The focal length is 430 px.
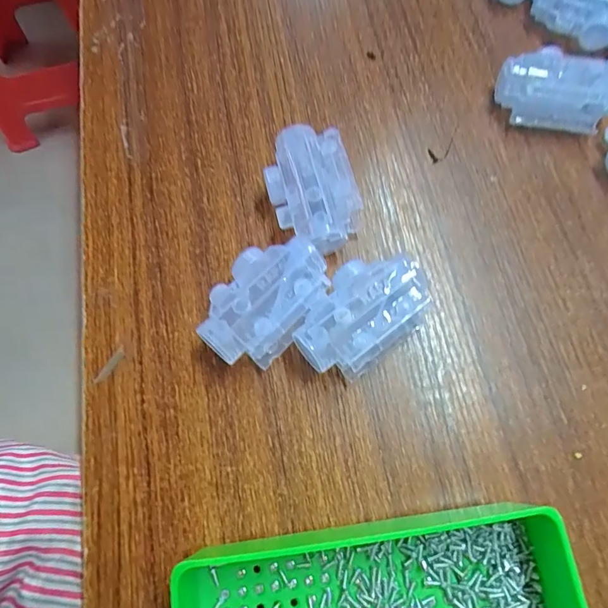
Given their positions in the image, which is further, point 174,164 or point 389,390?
point 174,164

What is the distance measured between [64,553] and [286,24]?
0.368 m

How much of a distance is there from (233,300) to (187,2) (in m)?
0.228

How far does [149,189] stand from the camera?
0.828 feet

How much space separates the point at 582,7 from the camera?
0.890 ft

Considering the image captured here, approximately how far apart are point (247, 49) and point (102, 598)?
0.314 metres

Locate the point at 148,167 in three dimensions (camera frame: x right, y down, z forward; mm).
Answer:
(-92, -81, 256)

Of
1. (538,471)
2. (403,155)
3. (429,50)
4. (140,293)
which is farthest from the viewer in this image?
(429,50)

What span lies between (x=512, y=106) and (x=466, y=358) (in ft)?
0.527

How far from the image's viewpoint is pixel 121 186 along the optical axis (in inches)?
9.97

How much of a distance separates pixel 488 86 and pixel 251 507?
0.935 feet

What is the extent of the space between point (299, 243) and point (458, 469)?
0.135m

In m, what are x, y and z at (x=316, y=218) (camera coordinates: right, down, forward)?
(0.006, -0.043, 0.216)

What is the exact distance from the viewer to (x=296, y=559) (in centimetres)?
18.4

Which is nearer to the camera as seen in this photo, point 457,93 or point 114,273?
point 114,273

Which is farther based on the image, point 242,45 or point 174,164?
point 242,45

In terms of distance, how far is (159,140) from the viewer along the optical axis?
262mm

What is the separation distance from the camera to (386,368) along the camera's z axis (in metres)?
0.221

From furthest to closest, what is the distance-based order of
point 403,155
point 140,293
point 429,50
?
point 429,50
point 403,155
point 140,293

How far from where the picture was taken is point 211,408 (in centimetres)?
21.5

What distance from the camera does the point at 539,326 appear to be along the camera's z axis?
0.747 feet

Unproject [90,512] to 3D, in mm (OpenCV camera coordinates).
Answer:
(-99, 96, 199)

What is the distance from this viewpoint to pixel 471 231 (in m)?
0.245
